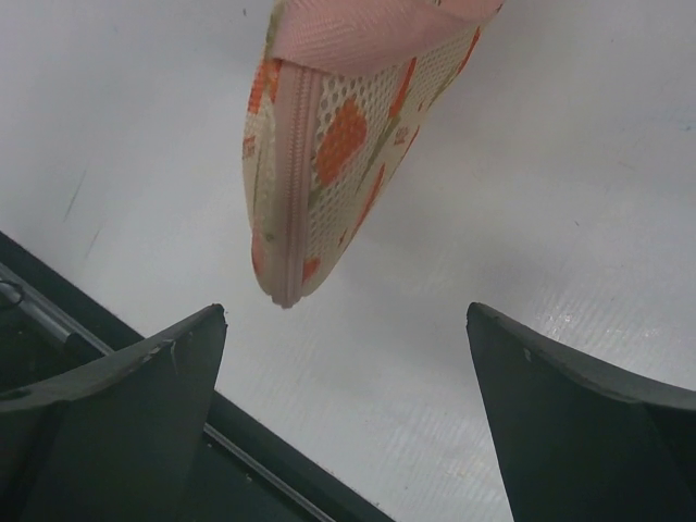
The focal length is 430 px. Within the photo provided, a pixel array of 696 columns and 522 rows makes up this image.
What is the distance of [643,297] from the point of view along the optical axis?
245 millimetres

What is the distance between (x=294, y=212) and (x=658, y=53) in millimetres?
268

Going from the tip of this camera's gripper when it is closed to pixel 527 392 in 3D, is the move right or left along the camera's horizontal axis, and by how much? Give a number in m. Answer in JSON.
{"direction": "right", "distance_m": 0.044}

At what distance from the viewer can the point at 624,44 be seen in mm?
255

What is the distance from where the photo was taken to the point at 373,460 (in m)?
0.29

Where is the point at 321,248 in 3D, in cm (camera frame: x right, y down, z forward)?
(-0.8, -0.5, 12.6)

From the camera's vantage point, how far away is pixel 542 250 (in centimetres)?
26.3

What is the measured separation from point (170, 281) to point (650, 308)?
338 mm

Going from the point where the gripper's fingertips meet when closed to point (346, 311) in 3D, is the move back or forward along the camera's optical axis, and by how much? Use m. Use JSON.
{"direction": "forward", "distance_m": 0.150}

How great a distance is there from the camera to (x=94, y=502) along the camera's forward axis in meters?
0.07

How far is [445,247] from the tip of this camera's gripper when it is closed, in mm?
150

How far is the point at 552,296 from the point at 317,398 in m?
0.17

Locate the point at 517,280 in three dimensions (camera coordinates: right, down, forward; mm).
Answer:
(106, 8, 267)

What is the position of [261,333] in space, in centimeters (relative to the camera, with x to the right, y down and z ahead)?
(-6.6, 5.0, 31.9)

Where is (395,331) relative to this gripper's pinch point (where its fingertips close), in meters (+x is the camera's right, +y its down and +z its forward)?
(0.033, 0.026, 0.139)

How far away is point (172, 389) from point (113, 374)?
21 mm

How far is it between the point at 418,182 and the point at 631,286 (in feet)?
0.47

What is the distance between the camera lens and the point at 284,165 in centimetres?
10.2

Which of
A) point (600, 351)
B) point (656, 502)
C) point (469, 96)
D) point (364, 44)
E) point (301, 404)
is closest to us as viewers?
point (656, 502)

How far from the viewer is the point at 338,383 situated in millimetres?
299

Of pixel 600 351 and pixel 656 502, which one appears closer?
pixel 656 502

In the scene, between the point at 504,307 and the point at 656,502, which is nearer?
the point at 656,502

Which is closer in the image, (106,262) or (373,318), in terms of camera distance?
(373,318)

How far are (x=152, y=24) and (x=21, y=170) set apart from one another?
19.2 centimetres

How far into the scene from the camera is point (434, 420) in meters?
0.28

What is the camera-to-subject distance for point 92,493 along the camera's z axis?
74 millimetres

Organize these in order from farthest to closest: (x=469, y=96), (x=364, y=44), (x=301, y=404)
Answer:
1. (x=301, y=404)
2. (x=469, y=96)
3. (x=364, y=44)
